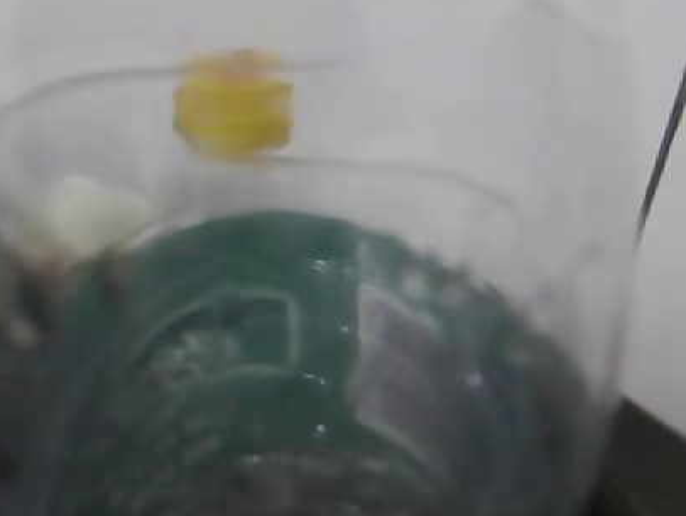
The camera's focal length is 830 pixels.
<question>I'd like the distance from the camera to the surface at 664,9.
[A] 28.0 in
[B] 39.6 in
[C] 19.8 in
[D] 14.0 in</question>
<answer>D</answer>
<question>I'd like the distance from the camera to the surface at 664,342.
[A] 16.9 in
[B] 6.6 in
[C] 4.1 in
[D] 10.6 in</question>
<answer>A</answer>
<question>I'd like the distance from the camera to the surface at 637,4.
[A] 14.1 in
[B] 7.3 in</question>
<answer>A</answer>
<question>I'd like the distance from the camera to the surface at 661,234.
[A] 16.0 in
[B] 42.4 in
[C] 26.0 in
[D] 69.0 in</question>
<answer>A</answer>
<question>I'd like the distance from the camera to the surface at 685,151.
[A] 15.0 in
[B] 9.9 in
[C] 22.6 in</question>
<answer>A</answer>
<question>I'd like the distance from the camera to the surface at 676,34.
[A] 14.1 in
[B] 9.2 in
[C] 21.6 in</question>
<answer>A</answer>
